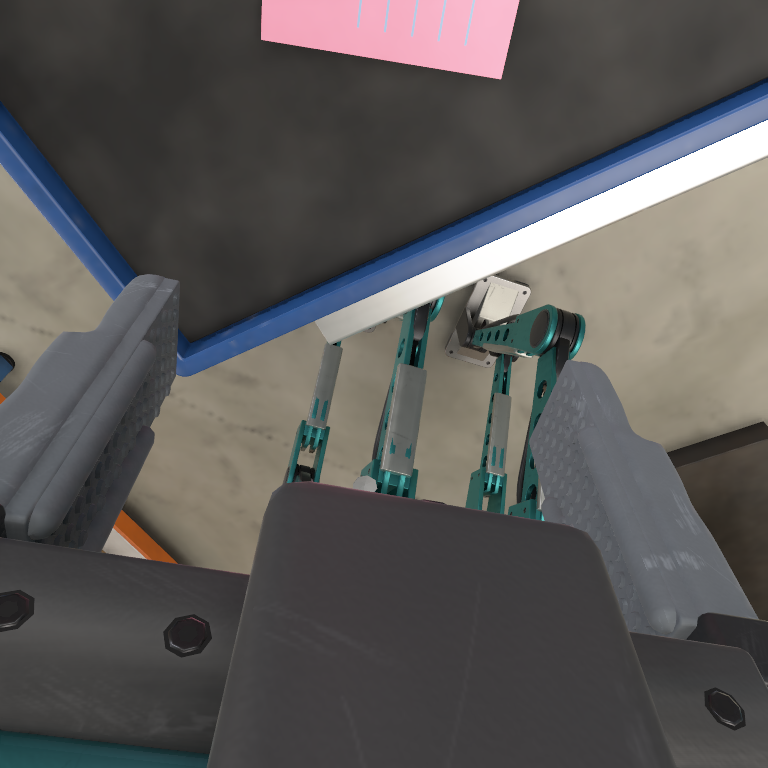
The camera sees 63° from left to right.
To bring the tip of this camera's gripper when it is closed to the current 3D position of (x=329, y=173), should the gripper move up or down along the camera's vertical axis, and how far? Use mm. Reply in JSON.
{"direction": "up", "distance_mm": 69}

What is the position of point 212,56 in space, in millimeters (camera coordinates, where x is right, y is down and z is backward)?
(-54, -104, -197)

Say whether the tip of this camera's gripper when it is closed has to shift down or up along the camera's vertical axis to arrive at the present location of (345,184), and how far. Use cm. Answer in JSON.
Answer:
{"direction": "up", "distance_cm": 6.6}

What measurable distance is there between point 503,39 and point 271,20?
0.071 meters

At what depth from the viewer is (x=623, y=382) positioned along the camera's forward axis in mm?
1435

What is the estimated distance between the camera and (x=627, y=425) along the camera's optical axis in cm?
13.7

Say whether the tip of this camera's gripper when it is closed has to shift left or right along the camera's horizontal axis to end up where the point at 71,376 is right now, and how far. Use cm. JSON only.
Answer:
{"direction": "left", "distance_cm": 5.0}

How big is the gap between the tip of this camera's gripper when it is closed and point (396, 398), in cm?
59.4

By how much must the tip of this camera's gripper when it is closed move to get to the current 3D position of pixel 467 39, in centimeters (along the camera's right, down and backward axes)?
(2.9, -10.2, -3.4)

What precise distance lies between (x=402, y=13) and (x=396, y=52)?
0.035 ft

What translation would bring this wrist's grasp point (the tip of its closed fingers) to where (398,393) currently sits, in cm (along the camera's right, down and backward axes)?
(2.1, 1.6, -59.7)

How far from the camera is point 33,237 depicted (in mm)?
1243

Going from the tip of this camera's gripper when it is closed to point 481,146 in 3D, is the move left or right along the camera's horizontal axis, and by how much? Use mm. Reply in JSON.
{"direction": "right", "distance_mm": 37}

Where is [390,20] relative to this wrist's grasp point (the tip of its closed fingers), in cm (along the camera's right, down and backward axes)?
(0.6, -10.6, -3.1)

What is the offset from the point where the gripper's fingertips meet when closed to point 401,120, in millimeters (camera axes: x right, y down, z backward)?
(10, -84, -49)

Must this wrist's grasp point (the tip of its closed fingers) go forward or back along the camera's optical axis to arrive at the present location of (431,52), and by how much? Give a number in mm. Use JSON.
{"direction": "forward", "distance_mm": 36}

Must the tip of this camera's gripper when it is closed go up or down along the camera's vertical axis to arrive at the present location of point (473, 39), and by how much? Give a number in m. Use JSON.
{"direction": "up", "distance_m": 0.102}

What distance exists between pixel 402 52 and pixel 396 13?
1.1cm

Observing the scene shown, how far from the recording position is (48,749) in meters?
0.053

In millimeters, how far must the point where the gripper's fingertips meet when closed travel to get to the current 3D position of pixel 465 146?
99
